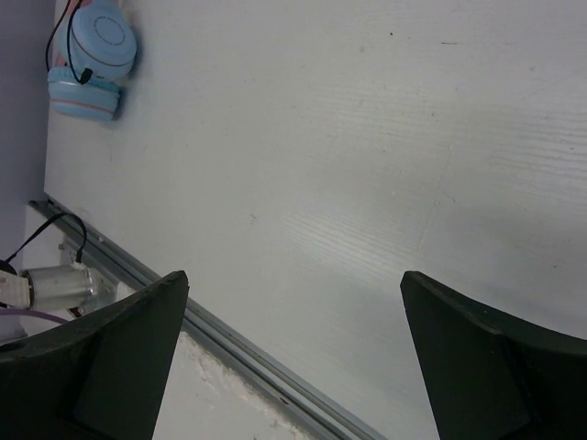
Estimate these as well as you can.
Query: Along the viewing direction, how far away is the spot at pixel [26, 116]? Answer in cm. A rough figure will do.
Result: 66 cm
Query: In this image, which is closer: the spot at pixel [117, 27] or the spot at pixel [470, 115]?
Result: the spot at pixel [470, 115]
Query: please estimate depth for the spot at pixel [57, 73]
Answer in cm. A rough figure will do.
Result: 42 cm
